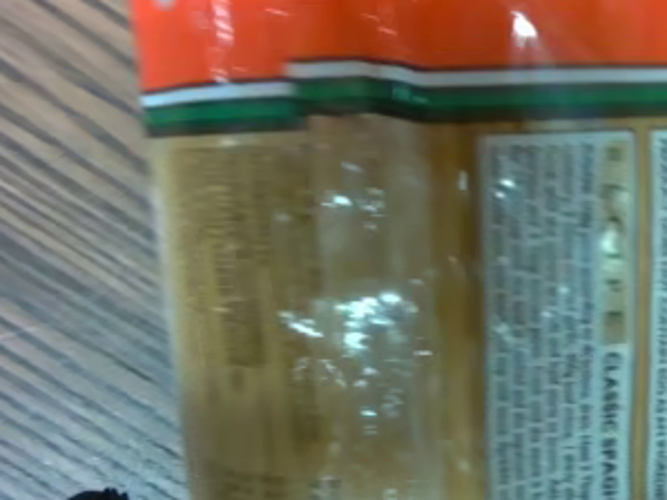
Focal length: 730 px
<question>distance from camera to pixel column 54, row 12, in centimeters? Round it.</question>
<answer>13 cm</answer>
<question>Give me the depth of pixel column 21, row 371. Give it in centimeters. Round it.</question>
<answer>14 cm</answer>
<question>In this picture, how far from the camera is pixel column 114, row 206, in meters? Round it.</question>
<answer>0.13 m</answer>
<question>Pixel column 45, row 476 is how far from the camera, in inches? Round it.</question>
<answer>6 in</answer>
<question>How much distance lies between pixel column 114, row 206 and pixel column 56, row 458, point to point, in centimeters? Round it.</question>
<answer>5 cm</answer>
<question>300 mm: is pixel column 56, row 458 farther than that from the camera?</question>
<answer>no</answer>
